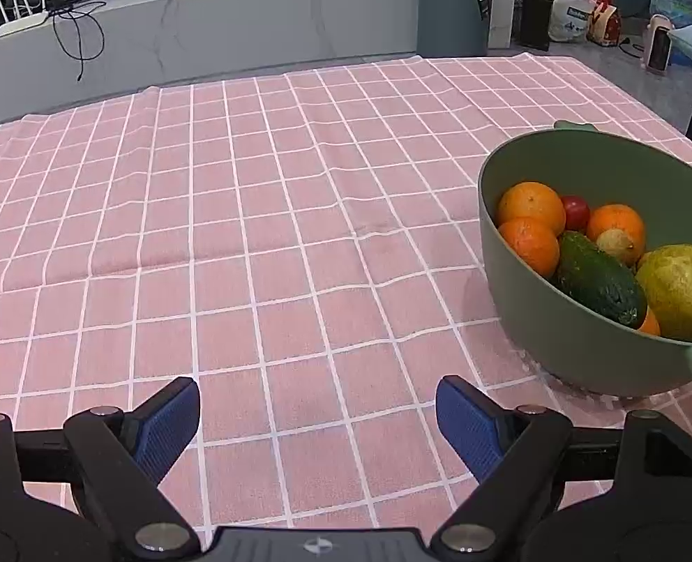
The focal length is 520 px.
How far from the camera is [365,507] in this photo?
23.4 cm

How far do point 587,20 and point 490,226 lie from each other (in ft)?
7.40

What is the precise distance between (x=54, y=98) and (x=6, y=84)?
0.633 feet

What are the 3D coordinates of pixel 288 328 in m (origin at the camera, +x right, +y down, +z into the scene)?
(-0.035, 0.029, 0.316)

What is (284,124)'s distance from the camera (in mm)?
507

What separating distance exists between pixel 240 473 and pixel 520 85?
1.815 ft

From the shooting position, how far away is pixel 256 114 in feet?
1.74

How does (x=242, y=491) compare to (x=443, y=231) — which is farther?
(x=443, y=231)

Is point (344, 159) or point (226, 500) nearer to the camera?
point (226, 500)

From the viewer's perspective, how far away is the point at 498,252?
25.4cm

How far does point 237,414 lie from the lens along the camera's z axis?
27.1 cm

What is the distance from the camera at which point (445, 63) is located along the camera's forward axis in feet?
2.09

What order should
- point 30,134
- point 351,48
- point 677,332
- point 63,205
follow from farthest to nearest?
1. point 351,48
2. point 30,134
3. point 63,205
4. point 677,332

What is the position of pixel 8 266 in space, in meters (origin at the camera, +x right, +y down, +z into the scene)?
(-0.272, -0.010, 0.357)

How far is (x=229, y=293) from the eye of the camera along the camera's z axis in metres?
0.34

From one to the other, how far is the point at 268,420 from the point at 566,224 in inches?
8.58

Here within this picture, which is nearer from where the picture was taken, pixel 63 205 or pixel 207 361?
pixel 207 361

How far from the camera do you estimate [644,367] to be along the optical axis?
0.22m

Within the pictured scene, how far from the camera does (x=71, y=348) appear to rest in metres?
0.30

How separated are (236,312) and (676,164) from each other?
12.74 inches

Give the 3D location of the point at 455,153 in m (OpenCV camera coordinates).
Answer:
(0.102, -0.117, 0.464)

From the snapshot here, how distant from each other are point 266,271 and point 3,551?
0.31 meters

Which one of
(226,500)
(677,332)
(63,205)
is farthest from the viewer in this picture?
(63,205)
